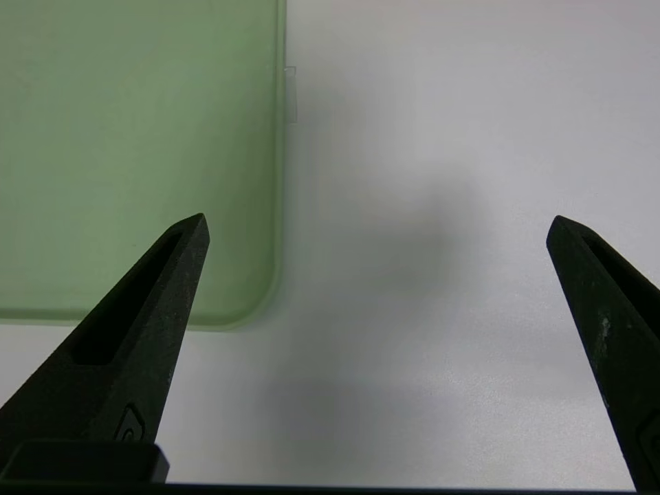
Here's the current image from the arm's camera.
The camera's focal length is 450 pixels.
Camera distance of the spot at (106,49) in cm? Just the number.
26.2
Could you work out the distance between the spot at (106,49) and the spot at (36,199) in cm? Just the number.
9.8
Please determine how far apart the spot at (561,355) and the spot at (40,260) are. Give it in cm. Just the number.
28.7
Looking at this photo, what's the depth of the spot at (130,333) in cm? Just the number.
7.8
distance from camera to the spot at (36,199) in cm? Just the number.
26.6
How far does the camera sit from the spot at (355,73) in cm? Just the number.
23.4
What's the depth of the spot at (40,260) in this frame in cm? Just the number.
26.3
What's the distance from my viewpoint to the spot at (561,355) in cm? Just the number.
20.5
